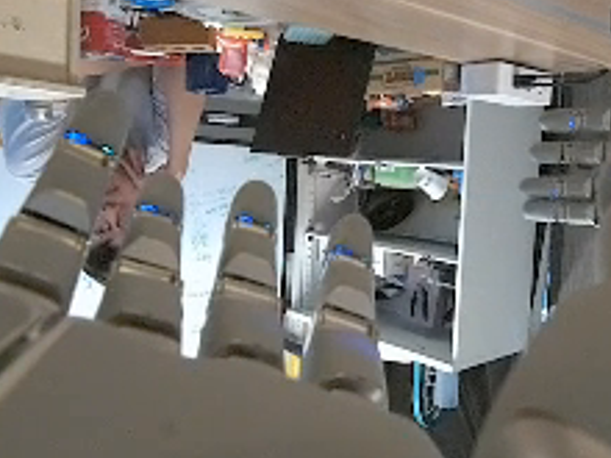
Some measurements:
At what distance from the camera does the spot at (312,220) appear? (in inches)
It's about 108 inches away.

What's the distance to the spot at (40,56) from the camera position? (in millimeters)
661 millimeters, roughly.

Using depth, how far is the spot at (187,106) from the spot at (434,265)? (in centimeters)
Around 133 centimeters, point to point.

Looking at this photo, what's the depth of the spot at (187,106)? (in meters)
I'd estimate 1.34 meters.

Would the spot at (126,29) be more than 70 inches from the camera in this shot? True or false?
false

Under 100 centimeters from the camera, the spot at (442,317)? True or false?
false

